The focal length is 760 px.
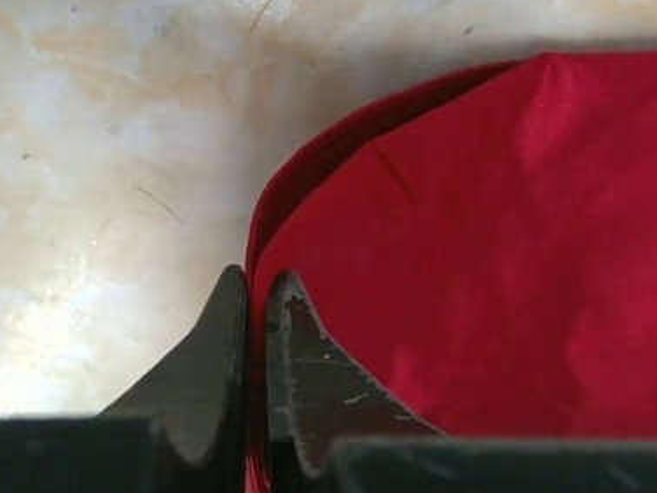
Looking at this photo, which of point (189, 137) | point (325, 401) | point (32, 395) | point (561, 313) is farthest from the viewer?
point (561, 313)

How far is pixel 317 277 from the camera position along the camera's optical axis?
212 mm

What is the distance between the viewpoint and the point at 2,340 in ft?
0.707

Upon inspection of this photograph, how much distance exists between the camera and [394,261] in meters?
0.221

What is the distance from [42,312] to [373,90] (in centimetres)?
11.2

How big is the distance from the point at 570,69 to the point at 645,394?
140mm

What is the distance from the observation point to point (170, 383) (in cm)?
8.9

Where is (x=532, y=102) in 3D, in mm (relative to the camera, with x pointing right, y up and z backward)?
(55, 40, -208)

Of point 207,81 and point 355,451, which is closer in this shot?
point 355,451

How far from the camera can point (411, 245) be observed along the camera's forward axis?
0.221 meters

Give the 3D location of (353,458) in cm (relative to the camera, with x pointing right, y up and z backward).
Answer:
(0.1, -1.0, -3.8)

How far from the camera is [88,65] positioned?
16.8 cm

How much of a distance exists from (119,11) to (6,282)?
8.5cm

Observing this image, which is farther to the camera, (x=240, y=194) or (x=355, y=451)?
(x=240, y=194)

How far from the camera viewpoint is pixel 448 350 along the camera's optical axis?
9.75 inches

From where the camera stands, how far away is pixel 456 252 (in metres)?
0.229

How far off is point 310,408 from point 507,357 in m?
0.187

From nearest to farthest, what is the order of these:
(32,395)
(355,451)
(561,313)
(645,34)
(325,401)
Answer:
1. (355,451)
2. (325,401)
3. (645,34)
4. (32,395)
5. (561,313)

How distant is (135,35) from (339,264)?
8.5 centimetres

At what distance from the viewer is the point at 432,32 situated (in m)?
0.190

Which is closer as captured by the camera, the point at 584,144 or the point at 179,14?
the point at 179,14

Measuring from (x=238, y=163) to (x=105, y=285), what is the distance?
0.054 metres

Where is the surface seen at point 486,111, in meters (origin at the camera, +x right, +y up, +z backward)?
(0.042, 0.037, -0.207)
